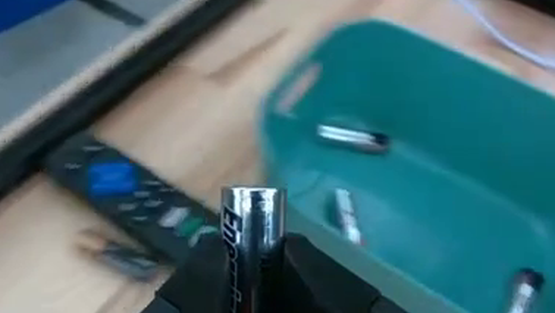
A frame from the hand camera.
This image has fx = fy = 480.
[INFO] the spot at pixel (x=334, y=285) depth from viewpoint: 0.080 m
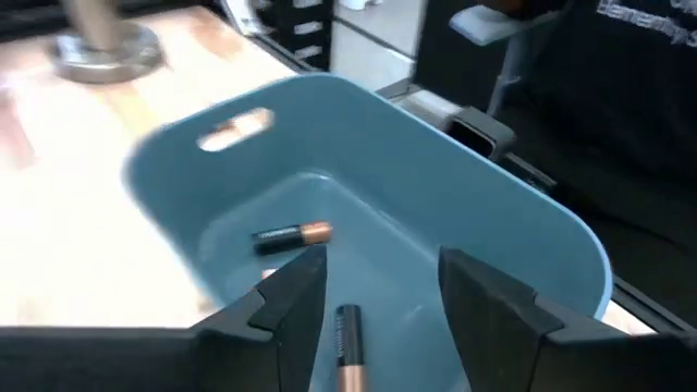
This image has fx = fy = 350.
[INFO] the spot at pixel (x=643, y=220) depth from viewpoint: 0.465 m
